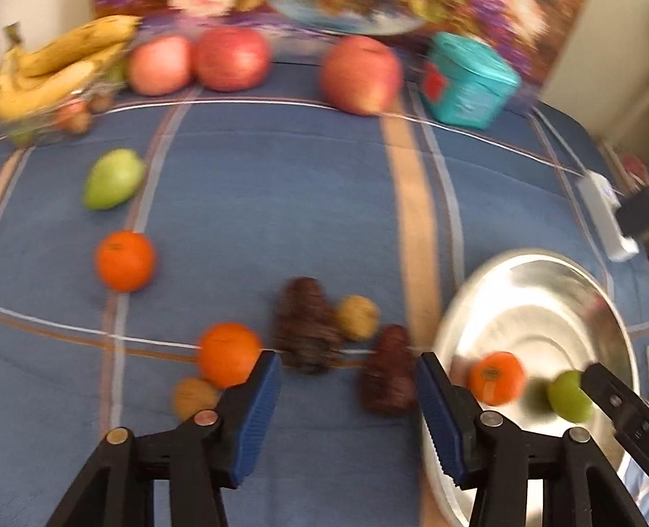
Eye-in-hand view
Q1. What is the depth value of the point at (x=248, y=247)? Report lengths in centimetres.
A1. It's about 20.5 cm away.

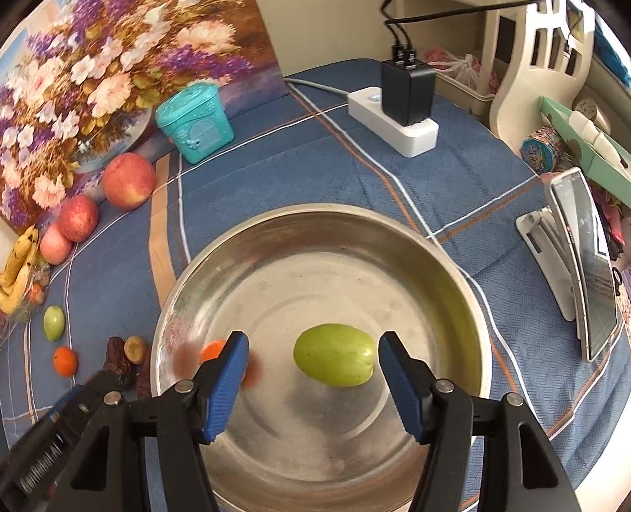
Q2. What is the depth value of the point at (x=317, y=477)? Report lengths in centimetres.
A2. It's about 13.0 cm away.

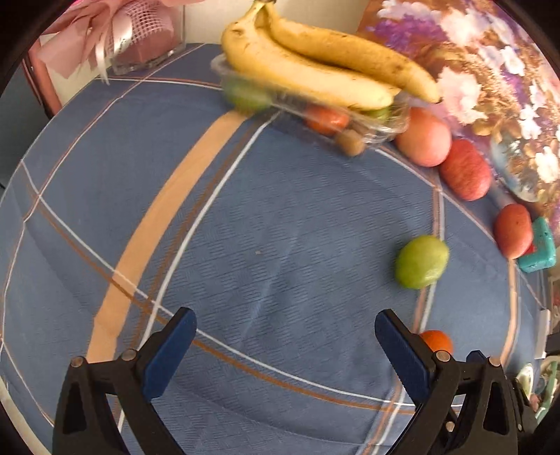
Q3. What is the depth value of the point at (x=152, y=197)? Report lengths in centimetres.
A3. It's about 14.6 cm away.

